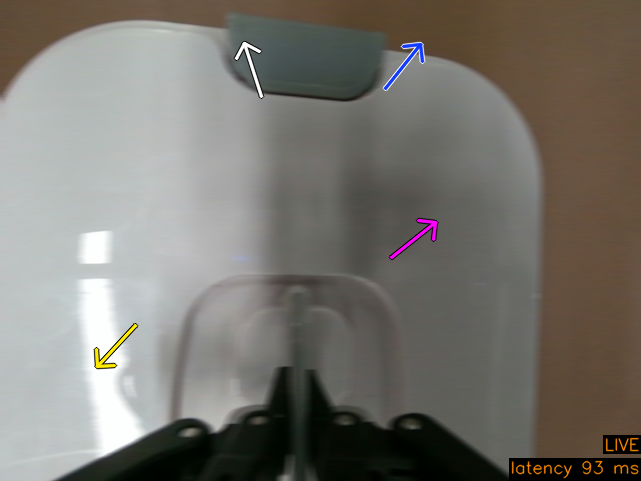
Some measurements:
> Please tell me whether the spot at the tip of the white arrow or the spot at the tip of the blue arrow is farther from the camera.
The more distant is the spot at the tip of the blue arrow.
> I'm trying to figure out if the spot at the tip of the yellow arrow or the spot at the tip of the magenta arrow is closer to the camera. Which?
The spot at the tip of the yellow arrow, by the look of it.
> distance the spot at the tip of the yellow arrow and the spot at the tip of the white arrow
It comes to 14.6 cm.
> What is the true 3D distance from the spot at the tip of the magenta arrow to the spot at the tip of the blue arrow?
Around 21.4 cm.
